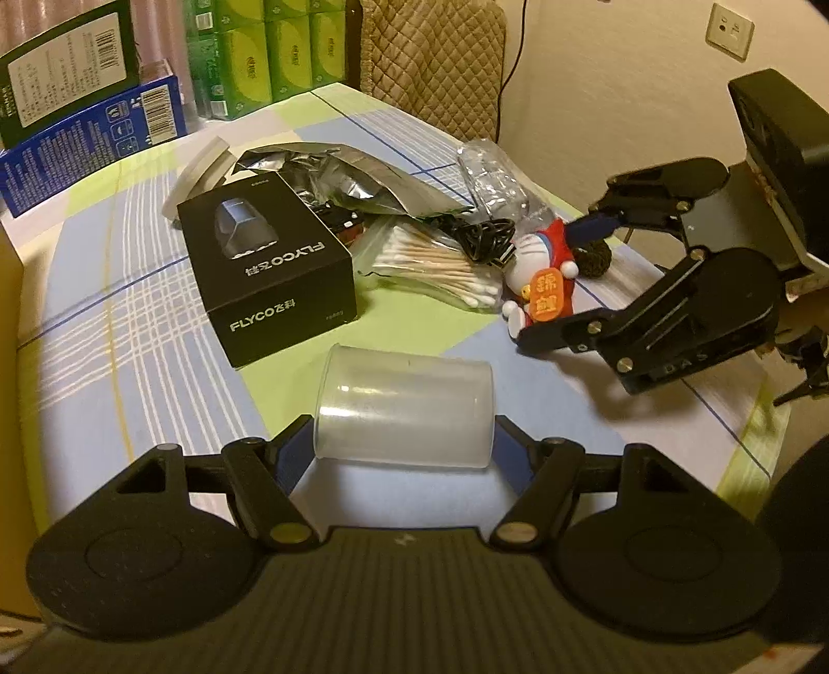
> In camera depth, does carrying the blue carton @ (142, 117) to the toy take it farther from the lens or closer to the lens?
closer
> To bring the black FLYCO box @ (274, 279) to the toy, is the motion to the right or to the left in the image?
right
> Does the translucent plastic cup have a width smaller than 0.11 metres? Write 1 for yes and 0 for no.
1
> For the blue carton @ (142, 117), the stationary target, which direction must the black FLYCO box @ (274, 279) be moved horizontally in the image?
left
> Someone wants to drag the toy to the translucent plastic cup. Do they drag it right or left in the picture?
left
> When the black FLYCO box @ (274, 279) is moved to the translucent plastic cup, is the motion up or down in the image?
down
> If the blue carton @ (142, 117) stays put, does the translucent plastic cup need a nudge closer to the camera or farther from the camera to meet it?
farther
